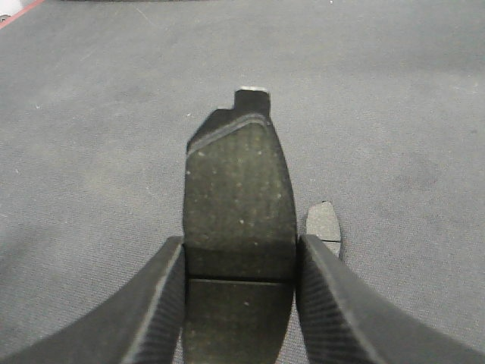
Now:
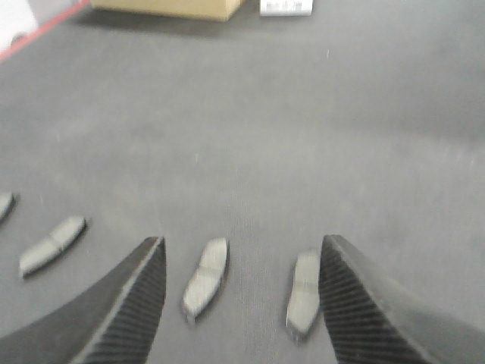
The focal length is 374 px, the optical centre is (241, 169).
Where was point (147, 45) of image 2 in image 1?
[135, 13]
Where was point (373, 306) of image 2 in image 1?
on the gripper
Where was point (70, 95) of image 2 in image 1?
[51, 66]
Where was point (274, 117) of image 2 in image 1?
[275, 69]
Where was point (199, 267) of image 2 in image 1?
hidden
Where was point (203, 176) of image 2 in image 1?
hidden
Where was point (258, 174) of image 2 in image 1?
hidden
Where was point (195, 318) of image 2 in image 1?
hidden
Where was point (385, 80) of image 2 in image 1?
[398, 22]
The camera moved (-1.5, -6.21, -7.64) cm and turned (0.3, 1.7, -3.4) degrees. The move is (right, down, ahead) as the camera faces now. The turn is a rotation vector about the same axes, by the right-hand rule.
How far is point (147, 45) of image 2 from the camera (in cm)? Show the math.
Match in image 1: (135, 13)
Lens distortion: small
Corrected for the turn = (135, 13) rotated by (-0.3, -1.7, 3.4) degrees = (133, 8)
Parallax in y = 8 - 45 = -37 px
Pixels from centre = 8 - 169 = -161 px
Depth = (focal length * move down - pixels from centre * move ahead) / parallax = (374 * (-6.21) - (-161) * (-7.64)) / (-37) = (-2322.54 - 1230.04) / (-37) = -3552.58 / (-37) = 96.0 cm
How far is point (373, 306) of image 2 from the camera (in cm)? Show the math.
Match in image 1: it moves with the camera, so can't triangulate
Estimated depth ≈ 7.9 cm
